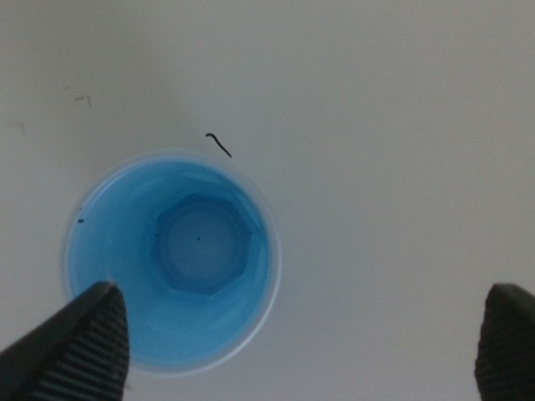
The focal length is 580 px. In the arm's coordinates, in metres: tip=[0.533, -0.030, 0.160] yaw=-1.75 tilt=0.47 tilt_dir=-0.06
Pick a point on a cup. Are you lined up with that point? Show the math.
Cup: pixel (172, 263)
Going straight down, the gripper lands at: (307, 270)
Offset right in the image ≈ -0.065 m
Offset up in the image ≈ 0.002 m
Image right, in the arm's axes = (cos(yaw), sin(yaw)) = (cos(-1.75), sin(-1.75)) = (-0.178, -0.984)
Image up, in the arm's axes = (-sin(yaw), cos(yaw)) = (0.984, -0.178)
Move = offset right × image right + offset up × image up = -0.065 × (-0.178, -0.984) + 0.002 × (0.984, -0.178) = (0.014, 0.064) m
Goal = tip + move = (0.533, -0.030) + (0.014, 0.064) = (0.547, 0.034) m
Length of the move = √(0.014² + 0.064²) = 0.066 m
Lined up (within 0.02 m)? 0.066 ≥ 0.02, so no
